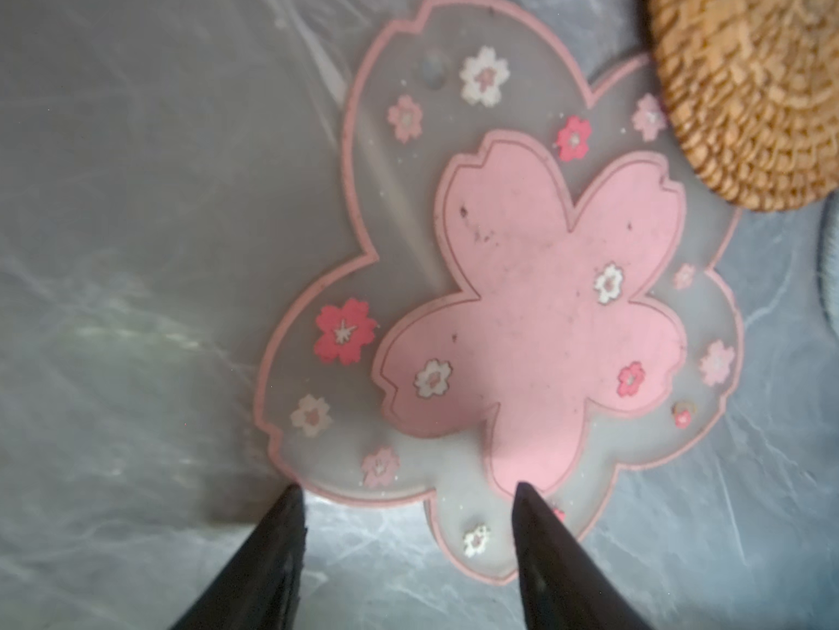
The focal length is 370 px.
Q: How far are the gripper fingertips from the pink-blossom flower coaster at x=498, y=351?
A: 4.5 centimetres
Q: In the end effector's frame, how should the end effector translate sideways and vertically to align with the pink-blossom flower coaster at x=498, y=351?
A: Right 2.6 centimetres; up 2.9 centimetres
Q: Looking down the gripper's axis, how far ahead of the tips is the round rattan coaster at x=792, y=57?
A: 5.7 centimetres
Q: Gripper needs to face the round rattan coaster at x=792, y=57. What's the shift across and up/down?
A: Right 10.9 centimetres; up 9.7 centimetres
